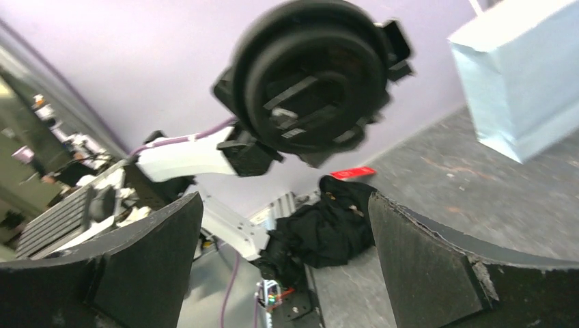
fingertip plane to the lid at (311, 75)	42 mm
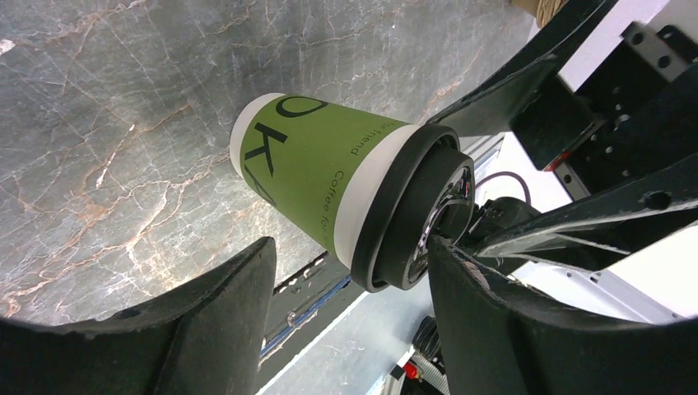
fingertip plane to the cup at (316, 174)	30 mm
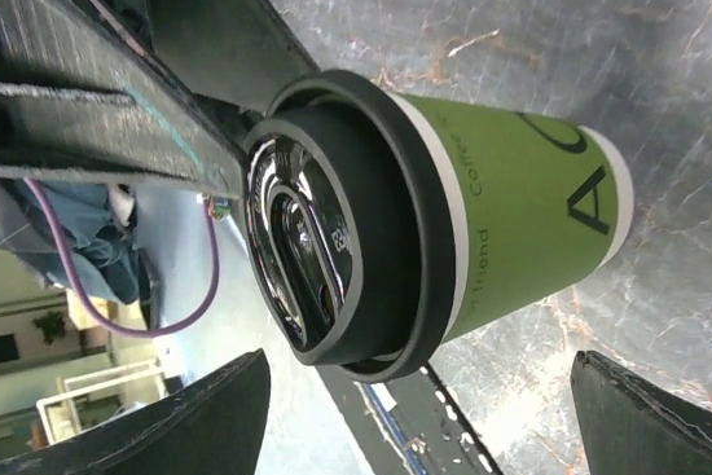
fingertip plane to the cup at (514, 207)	35 mm
